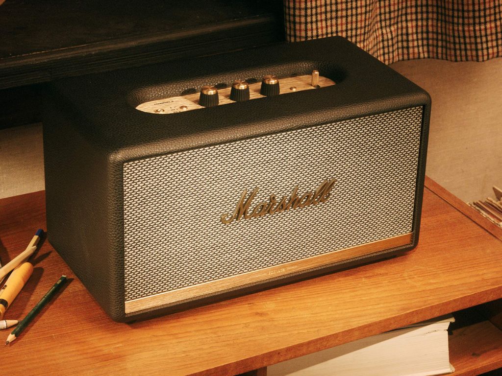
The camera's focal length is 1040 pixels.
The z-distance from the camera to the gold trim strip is 1098 mm.
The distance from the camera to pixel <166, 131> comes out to 1004 mm.
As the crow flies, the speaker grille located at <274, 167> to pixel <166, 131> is 119 mm.
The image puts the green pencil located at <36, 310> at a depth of 1072 mm.
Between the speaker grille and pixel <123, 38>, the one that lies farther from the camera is pixel <123, 38>.
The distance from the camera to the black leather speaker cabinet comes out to 1029 mm.
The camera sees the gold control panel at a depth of 1105 mm.
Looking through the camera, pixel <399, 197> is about 1137 mm away.
